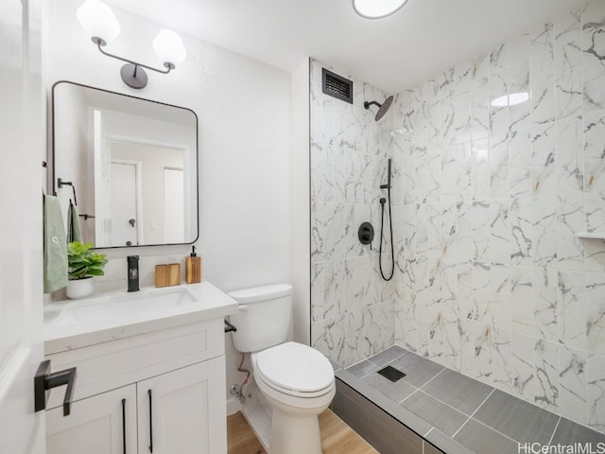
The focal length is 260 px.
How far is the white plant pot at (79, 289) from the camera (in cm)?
123.3
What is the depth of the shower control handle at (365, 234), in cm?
216.0
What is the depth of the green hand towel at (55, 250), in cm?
97.9
